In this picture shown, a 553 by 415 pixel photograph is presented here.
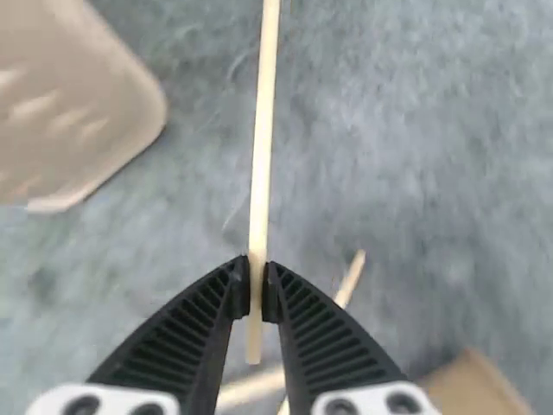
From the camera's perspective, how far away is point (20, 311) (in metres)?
0.17

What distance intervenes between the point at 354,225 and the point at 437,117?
6.1 cm

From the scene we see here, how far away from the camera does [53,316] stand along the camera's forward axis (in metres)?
0.17

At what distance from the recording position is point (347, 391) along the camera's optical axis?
76 millimetres

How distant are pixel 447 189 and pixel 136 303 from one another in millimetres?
148

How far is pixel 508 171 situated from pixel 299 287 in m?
0.12

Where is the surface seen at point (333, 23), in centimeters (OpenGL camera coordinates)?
(2.7, 7.9, -17.3)

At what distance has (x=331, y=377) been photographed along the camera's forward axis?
8.3cm

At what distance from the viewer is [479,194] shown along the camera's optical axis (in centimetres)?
17.9

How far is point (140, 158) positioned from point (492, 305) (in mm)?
172

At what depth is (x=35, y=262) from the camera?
173mm

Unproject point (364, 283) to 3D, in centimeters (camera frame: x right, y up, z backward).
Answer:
(4.1, -3.6, -17.8)

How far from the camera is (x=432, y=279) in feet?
0.59

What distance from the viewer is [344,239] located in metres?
0.18

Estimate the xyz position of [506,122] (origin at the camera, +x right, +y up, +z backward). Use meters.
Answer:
(0.106, 0.037, -0.179)

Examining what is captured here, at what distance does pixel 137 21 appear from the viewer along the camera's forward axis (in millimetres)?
168

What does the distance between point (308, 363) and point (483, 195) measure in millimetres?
133

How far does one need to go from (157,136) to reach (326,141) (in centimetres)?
7.4
